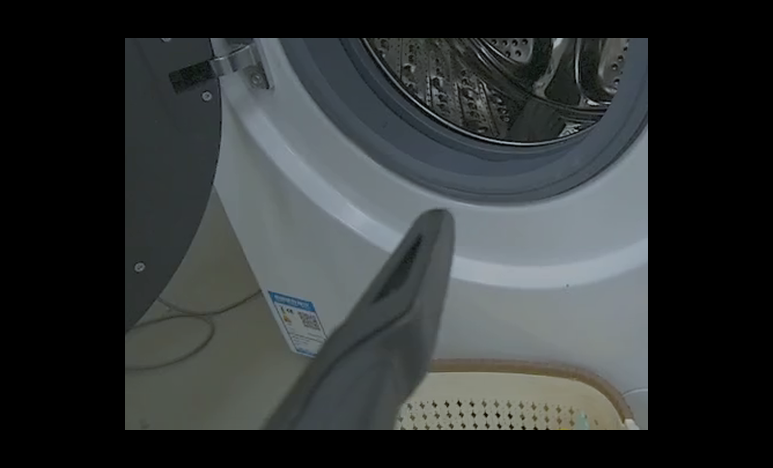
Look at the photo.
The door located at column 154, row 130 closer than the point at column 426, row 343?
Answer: No
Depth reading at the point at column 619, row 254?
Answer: ~44.1 centimeters
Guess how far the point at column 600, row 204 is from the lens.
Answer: ~43.0 centimeters
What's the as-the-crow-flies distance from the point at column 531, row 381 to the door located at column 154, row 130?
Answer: ~39.2 centimeters
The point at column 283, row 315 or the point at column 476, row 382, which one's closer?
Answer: The point at column 476, row 382
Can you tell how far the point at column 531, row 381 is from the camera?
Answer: ~54.7 centimeters
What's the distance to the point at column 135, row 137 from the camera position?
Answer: ~50.6 centimeters
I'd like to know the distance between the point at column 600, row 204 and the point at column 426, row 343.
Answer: ~37.5 centimeters
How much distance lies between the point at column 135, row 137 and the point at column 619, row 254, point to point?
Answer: ~39.5 centimeters
